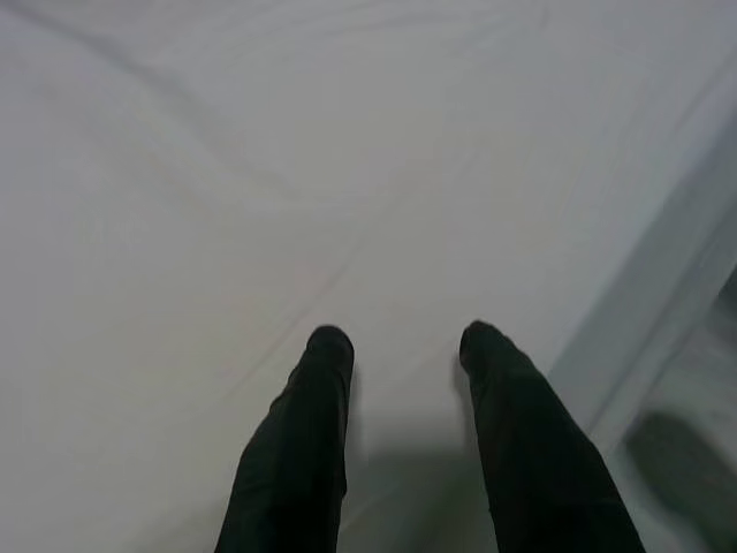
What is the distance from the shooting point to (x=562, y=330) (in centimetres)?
15.4

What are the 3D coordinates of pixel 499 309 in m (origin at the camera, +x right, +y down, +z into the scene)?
(0.042, 0.011, 0.156)

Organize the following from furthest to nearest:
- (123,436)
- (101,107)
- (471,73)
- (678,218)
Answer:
(101,107) > (471,73) > (678,218) > (123,436)

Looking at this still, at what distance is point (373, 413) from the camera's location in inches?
5.55

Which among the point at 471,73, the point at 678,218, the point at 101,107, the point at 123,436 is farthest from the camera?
the point at 101,107

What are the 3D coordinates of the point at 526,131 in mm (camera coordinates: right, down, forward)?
(64, -59, 193)

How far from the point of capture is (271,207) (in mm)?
194

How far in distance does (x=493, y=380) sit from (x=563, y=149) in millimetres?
136

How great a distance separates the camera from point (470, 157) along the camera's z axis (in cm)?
19.1

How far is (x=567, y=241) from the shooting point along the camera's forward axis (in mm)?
167

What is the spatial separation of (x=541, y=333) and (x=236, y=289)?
0.11m

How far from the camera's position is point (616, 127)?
0.19 metres

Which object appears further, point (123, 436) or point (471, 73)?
point (471, 73)

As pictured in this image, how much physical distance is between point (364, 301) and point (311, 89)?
4.82 inches

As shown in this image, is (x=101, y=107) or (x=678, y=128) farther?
(x=101, y=107)

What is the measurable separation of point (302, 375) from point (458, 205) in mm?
115

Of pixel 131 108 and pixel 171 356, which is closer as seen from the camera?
pixel 171 356

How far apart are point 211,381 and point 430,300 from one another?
0.256 feet

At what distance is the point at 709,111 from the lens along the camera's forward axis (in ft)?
0.64

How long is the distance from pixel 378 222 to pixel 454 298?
4.3 cm

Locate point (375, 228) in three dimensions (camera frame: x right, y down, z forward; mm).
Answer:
(2, -18, 180)

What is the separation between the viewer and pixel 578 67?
0.682 ft

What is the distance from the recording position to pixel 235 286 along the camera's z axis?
176 millimetres
